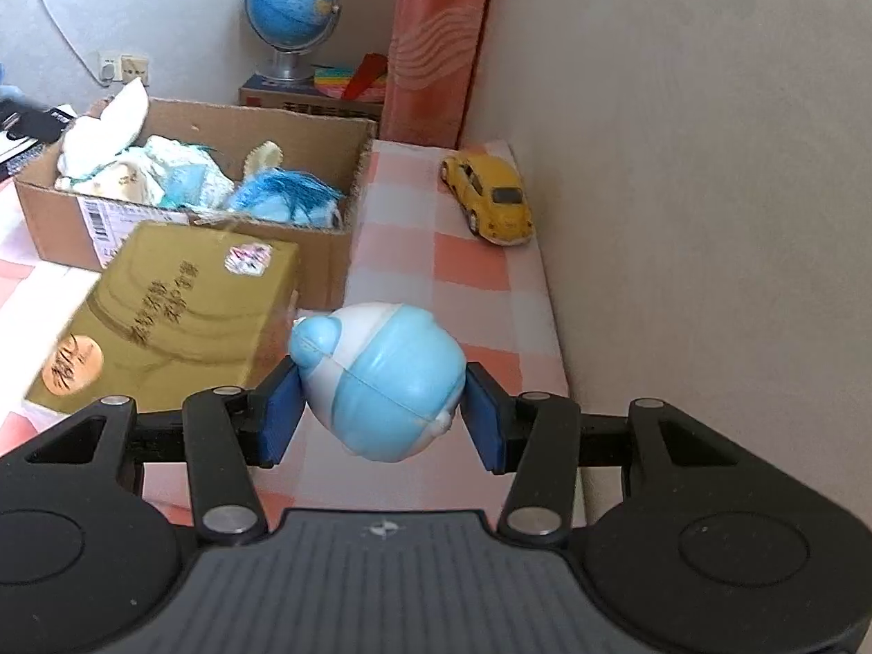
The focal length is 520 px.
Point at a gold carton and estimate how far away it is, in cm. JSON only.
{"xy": [167, 324], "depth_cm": 20.9}
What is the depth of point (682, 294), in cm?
19.1
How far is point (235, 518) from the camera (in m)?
0.056
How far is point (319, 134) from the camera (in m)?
0.377
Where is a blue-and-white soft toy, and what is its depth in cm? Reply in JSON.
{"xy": [381, 379], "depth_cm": 11.7}
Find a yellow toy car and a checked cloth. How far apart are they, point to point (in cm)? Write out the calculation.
Yellow toy car: at (488, 199), depth ≈ 38.1 cm
Checked cloth: at (457, 261), depth ≈ 36.7 cm
Difference in the image plane ≈ 5.3 cm
Depth difference = 38.1 - 36.7 = 1.4 cm
Straight-line distance = √(difference in the image plane² + depth difference²) = √(5.3² + 1.4²) = 5.5 cm
